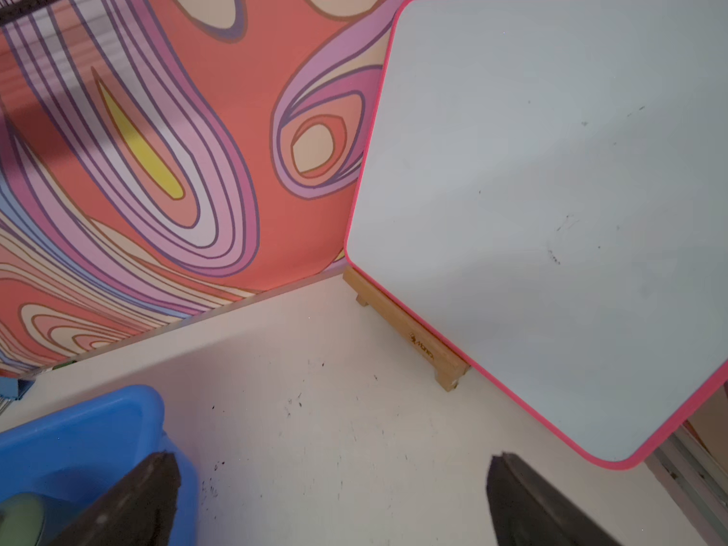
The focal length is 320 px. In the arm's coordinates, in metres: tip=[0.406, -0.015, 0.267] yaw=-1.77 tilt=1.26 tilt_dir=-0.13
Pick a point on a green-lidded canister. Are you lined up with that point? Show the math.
Green-lidded canister: at (28, 518)
Going straight down, the gripper lands: below the image
Offset right in the image ~ -0.324 m
Offset up in the image ~ 0.035 m
Image right, in the arm's axes = (cos(yaw), sin(yaw)) = (cos(-1.77), sin(-1.77)) = (-0.198, -0.980)
Image up, in the arm's axes = (-sin(yaw), cos(yaw)) = (0.980, -0.198)
Move = offset right * image right + offset up * image up = -0.324 * (-0.198, -0.980) + 0.035 * (0.980, -0.198) = (0.098, 0.311) m
Target = tip + move = (0.406, -0.015) + (0.098, 0.311) = (0.504, 0.296) m
Length of the move = sqrt(0.098**2 + 0.311**2) = 0.326 m
Lined up (within 0.02 m)? 0.326 >= 0.02, so no
